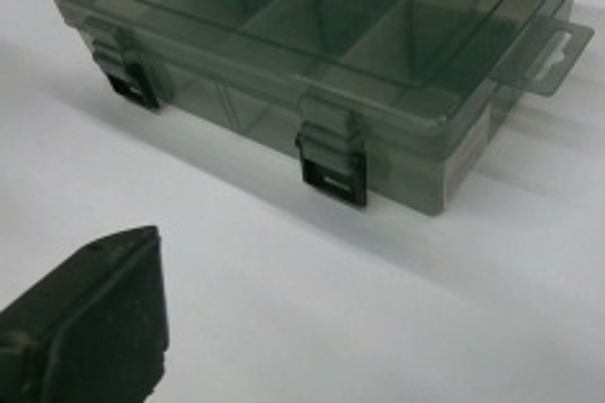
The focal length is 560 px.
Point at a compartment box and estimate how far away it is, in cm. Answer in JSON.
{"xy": [367, 73], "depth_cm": 18.1}
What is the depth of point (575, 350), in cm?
16.6
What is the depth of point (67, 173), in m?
0.240
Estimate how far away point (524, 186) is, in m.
0.206
